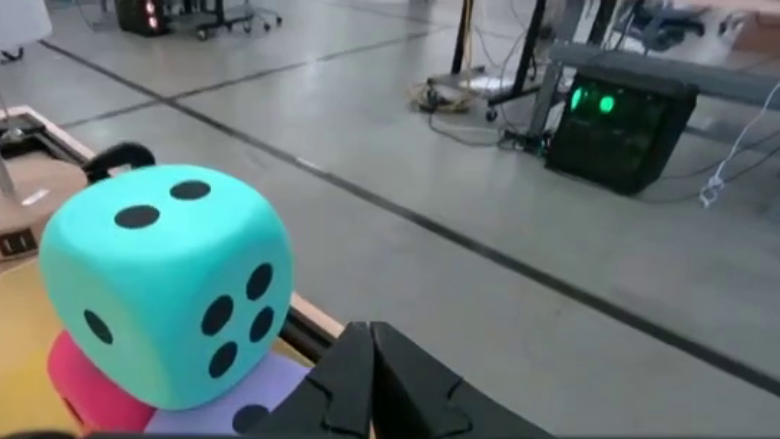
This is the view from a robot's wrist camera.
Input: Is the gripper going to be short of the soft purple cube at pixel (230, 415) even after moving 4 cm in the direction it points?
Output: Yes.
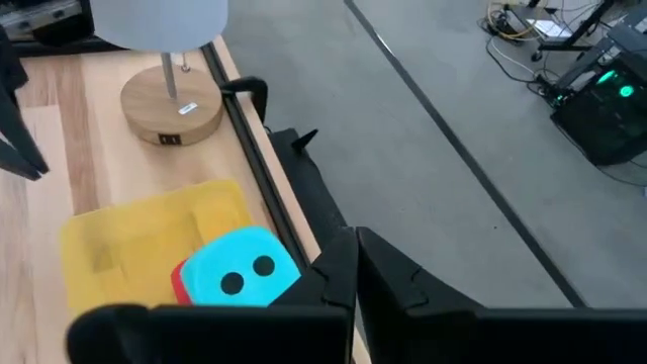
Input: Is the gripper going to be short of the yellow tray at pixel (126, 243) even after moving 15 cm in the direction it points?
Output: Yes.
